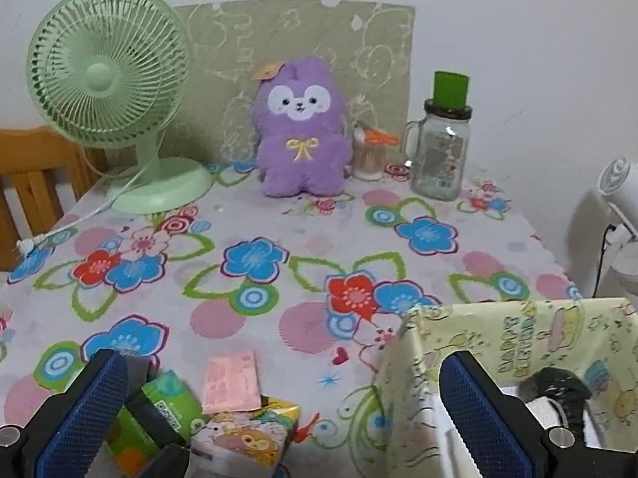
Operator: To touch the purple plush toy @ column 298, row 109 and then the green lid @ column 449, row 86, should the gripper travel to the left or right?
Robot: right
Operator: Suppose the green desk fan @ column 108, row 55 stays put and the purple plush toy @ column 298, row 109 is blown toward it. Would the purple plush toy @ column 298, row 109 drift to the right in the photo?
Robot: no
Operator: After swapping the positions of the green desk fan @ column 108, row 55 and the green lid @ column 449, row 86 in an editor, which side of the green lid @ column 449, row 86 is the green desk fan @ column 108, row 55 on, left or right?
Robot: right
